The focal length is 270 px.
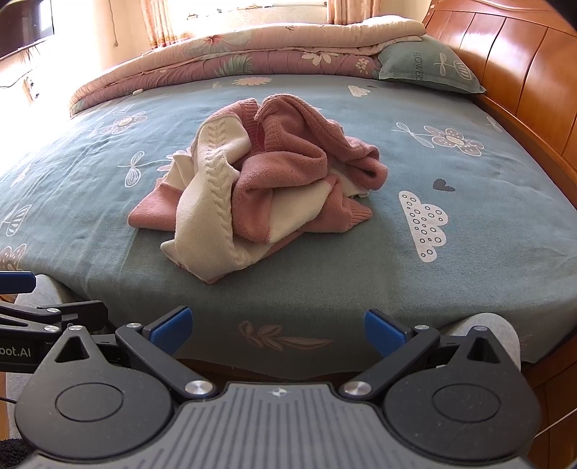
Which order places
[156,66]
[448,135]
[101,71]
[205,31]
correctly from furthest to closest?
[205,31] → [101,71] → [156,66] → [448,135]

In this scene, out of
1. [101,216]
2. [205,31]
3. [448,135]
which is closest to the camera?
[101,216]

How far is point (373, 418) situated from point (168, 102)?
0.992 metres

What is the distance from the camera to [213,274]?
0.853 ft

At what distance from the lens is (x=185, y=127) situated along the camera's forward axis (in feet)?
1.941

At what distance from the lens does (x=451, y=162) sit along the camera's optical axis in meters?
0.437

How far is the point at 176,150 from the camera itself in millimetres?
513

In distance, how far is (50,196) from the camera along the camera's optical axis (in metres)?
0.458

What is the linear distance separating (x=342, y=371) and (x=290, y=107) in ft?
1.088

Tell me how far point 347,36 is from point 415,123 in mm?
598

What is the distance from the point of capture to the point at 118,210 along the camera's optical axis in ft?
1.281

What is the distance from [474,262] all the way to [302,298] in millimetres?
230

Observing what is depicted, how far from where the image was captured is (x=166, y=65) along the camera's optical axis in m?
0.964

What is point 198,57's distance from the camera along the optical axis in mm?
932

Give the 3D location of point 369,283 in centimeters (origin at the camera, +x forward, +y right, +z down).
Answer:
(28.1, 9.8, 3.8)

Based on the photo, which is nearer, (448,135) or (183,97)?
(448,135)

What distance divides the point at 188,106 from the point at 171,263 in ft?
2.011

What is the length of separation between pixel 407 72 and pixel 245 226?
933 millimetres

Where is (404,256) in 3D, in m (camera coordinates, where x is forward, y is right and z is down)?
(0.302, 0.152, 0.010)

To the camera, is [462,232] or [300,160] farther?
[462,232]

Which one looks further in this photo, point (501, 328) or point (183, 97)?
point (183, 97)

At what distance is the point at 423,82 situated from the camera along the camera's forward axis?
760 millimetres

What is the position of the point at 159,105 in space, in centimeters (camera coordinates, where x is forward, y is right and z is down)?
(77.2, -41.4, -49.7)
